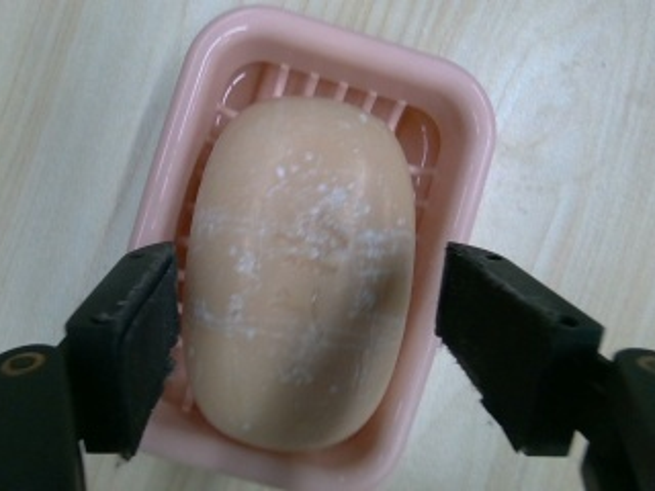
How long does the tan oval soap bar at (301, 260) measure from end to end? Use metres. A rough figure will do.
0.09 m.
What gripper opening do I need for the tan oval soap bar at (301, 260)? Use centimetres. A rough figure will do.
6 cm.
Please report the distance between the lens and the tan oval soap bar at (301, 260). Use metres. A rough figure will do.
0.10 m.
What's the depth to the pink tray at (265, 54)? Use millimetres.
122 mm.
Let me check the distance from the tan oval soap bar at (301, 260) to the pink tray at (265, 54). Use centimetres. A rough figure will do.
6 cm.
